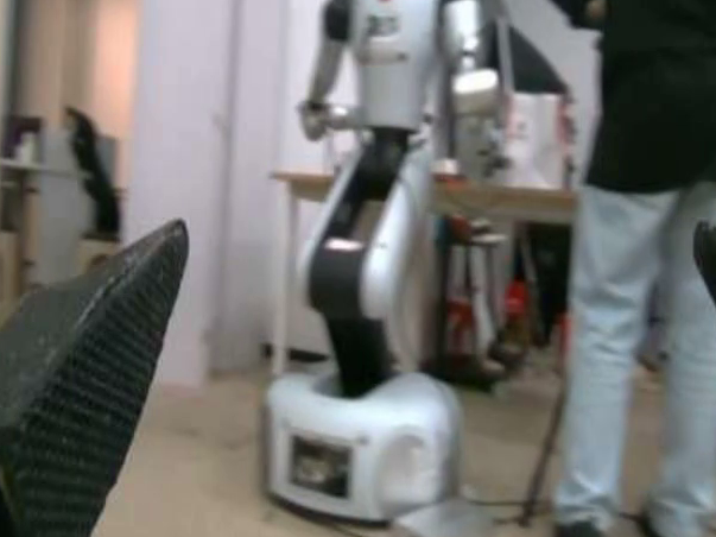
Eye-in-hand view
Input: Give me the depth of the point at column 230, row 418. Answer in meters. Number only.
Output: 2.09
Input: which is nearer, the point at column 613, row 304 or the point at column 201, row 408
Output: point at column 613, row 304
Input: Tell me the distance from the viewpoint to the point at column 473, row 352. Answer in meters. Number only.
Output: 2.92
